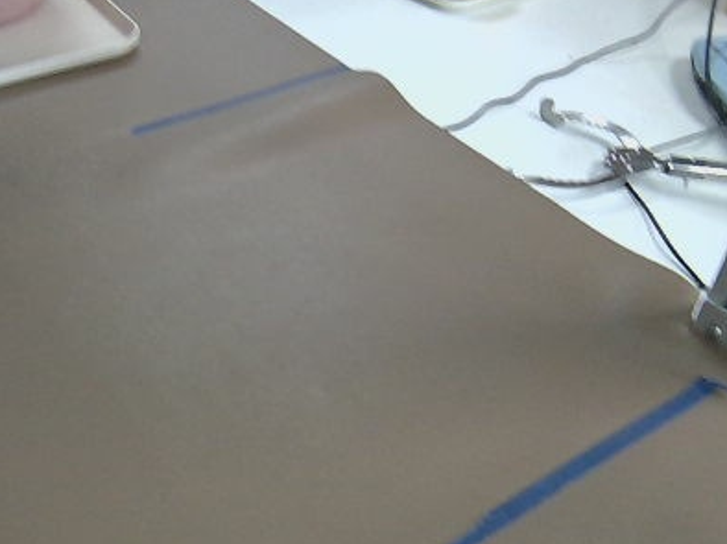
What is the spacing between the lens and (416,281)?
1.518ft

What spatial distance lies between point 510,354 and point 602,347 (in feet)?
0.158

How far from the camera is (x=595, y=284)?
0.469 meters

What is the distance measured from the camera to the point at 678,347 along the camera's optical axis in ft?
1.436

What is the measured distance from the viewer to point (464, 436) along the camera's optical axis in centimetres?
38.9

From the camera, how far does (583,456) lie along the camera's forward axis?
385 mm

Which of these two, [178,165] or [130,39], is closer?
[178,165]

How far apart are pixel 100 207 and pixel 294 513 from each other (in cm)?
23.4

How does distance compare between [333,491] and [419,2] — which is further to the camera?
[419,2]

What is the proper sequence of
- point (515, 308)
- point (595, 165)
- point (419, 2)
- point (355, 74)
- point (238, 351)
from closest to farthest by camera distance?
point (238, 351) < point (515, 308) < point (355, 74) < point (595, 165) < point (419, 2)

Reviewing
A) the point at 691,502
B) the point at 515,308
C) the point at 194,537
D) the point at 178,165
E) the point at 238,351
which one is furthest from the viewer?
the point at 178,165

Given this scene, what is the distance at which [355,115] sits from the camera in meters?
0.580

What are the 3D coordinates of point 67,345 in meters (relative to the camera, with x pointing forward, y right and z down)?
(0.415, -0.147, 0.037)

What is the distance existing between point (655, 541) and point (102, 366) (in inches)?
10.29

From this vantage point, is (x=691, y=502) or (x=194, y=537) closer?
(x=194, y=537)

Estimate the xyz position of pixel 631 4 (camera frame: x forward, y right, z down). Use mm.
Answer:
(957, 291, -290)

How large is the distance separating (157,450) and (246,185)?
19.8cm

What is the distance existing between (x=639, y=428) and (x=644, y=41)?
608 millimetres

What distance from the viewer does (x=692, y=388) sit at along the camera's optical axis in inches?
16.47

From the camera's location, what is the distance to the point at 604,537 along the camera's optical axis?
1.161 feet

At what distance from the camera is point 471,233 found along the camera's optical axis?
49.5cm

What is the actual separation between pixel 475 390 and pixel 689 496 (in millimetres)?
103

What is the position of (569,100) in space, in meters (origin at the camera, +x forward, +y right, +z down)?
(0.801, 0.188, -0.157)
